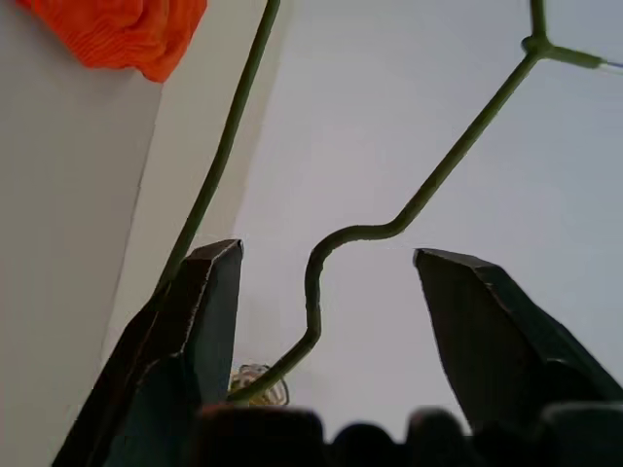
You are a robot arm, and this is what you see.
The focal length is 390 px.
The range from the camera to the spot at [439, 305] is 9.0 cm.
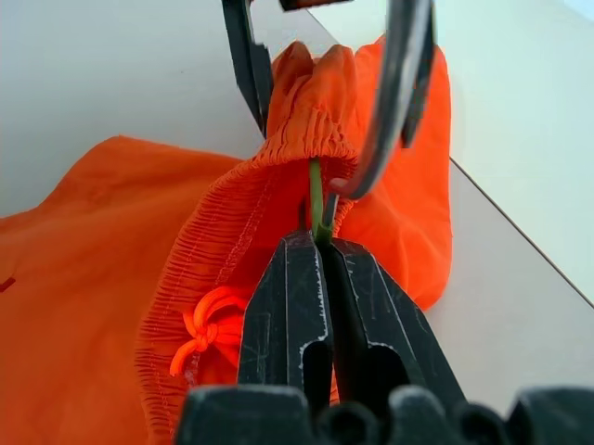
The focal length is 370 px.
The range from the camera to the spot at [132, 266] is 21.7 cm.
